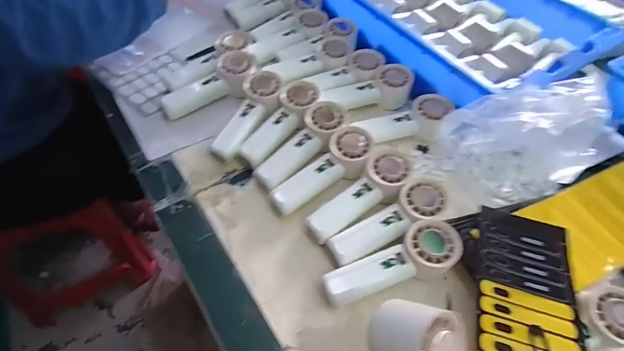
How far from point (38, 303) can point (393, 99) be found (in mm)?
1124

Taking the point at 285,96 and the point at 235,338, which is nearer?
the point at 235,338

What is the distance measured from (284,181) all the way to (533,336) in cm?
31.7

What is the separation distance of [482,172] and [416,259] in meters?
0.210

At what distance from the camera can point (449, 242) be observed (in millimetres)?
395

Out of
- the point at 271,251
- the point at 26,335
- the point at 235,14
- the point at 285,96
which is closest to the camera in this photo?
the point at 271,251

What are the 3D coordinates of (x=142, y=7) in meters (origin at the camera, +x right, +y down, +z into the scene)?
(-0.308, -0.305, 0.643)

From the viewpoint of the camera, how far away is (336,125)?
1.652 ft

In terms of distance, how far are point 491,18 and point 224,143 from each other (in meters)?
0.683

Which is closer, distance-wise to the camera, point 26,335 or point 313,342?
point 313,342

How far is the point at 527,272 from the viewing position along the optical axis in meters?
0.403

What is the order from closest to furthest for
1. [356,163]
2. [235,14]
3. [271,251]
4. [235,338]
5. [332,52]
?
[235,338] → [271,251] → [356,163] → [332,52] → [235,14]

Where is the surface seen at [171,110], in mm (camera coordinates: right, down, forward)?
(-215, -99, 542)

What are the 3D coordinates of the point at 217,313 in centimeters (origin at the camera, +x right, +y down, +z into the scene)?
(-10.0, 14.5, 37.1)

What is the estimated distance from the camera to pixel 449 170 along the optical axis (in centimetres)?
53.3

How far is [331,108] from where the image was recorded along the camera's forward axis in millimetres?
527

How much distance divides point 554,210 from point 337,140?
0.994 ft

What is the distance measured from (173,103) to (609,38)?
816mm

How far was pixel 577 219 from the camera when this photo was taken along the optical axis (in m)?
0.468

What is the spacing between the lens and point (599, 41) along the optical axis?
665 mm

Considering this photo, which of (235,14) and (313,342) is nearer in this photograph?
(313,342)

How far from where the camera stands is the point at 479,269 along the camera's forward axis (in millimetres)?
397

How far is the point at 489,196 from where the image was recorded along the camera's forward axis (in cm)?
50.1
